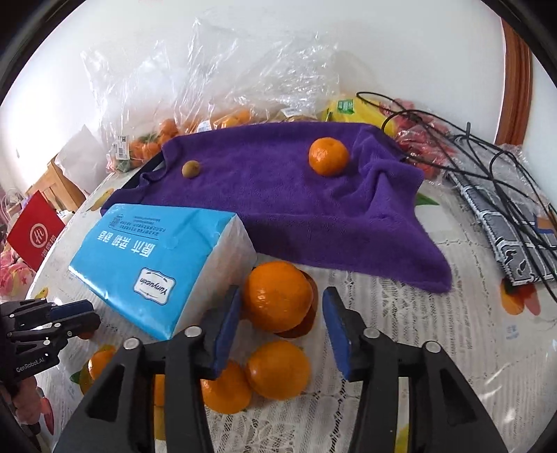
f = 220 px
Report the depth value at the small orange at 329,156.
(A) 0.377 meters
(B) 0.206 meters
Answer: B
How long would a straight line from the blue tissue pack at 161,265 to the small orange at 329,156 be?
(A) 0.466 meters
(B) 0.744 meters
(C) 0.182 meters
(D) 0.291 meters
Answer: C
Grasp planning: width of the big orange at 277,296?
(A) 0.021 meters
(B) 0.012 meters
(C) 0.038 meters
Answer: C
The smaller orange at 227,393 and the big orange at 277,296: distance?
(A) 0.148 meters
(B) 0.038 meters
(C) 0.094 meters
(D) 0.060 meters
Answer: D
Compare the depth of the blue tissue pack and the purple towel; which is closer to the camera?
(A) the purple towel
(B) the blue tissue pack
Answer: B
